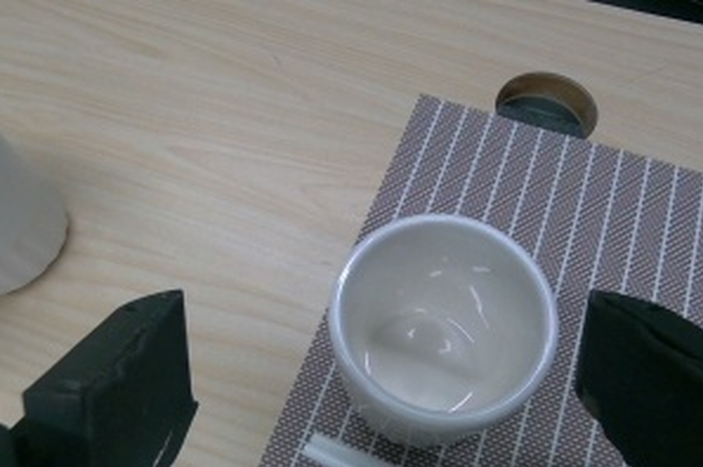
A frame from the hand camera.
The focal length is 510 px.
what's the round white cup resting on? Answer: a striped placemat
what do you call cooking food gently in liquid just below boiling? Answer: simmering
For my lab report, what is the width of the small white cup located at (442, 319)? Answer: Roughly 6.3 centimeters
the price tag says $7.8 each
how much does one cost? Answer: $7.8
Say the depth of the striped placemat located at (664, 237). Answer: Roughly 22.5 centimeters
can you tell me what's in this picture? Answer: a white cup sits on a striped mat on a light wooden table, with dark gripper fingers on either side and part of another pale object at the left edge.
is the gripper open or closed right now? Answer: open
